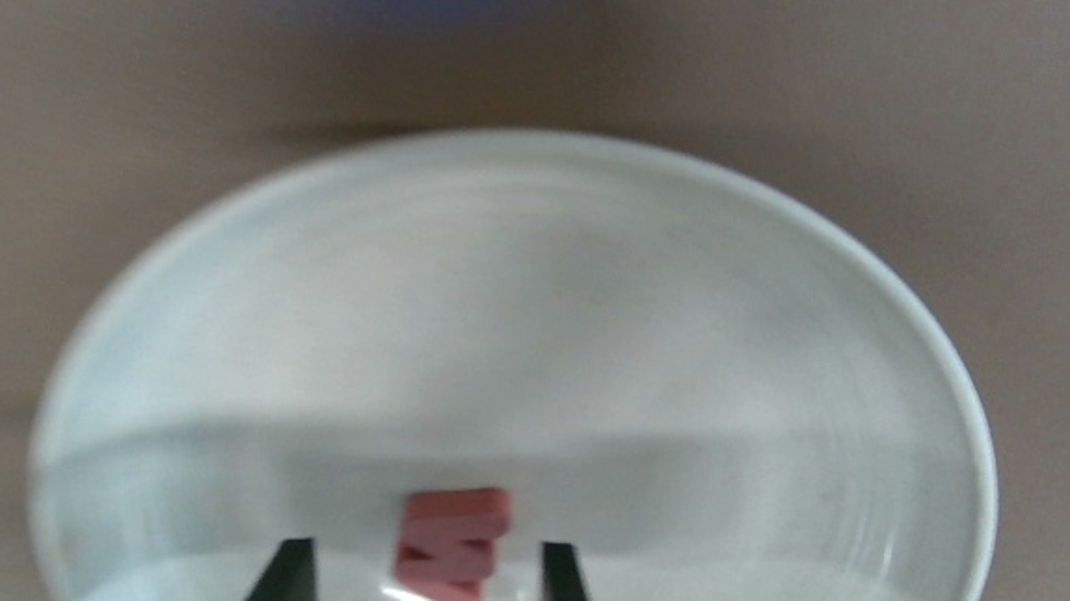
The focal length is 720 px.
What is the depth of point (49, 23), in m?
0.129
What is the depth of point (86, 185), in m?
0.142
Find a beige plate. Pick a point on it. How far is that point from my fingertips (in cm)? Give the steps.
Where the fingertips would meet: at (431, 581), depth ≈ 16.4 cm
Beige plate: at (512, 298), depth ≈ 14.3 cm
Ahead = object depth − fingertip depth = 14.3 − 16.4 = -2.1 cm
Right of the fingertips ≈ 1.7 cm
Down from the fingertips ≈ -6.4 cm
Total distance = √(ahead² + right² + down²) = √((-2.1)² + 1.7² + (-6.4)²) = 6.9 cm
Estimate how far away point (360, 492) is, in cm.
16.7
